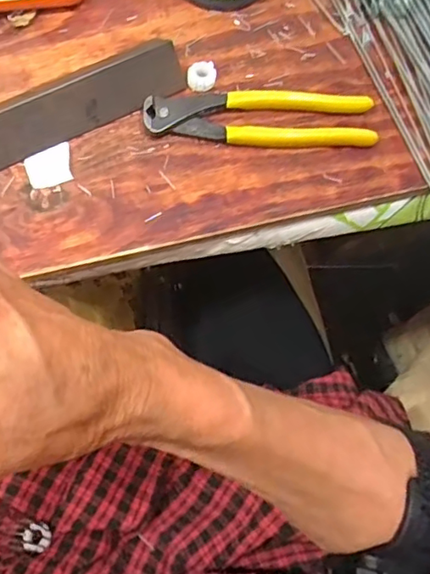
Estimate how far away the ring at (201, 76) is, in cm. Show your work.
Edge pixels: (201, 61), (201, 92)
Physical size ≈ 2.4 cm
Apparent size = 92 − 61 = 31 px
Focal length ≈ 580 px
Depth = focal length × physical size / apparent size = 580 × 2.4 / 31 = 44.9 cm
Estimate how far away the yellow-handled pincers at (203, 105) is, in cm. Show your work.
Edge pixels: (142, 106), (373, 106)
Physical size ≈ 17.0 cm
Apparent size = 373 − 142 = 231 px
Depth = focal length × physical size / apparent size = 580 × 17.0 / 231 = 42.7 cm
